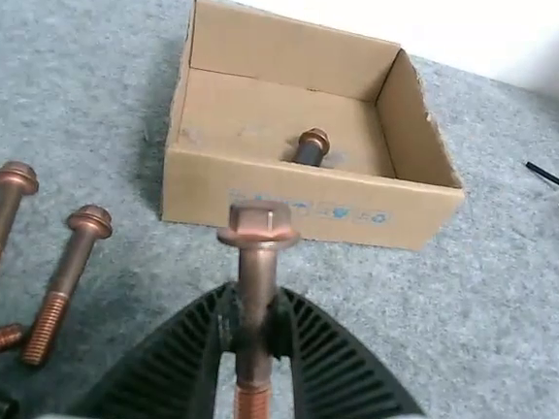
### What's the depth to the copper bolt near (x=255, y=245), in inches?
4.3 inches.

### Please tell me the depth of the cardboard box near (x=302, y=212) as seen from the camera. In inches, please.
8.9 inches.

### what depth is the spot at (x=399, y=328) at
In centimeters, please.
22.2 centimeters.

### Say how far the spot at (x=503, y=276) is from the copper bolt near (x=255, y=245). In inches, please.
8.3 inches.

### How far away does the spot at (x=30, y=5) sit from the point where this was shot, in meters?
0.325 meters.

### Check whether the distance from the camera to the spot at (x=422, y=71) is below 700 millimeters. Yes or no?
Yes.

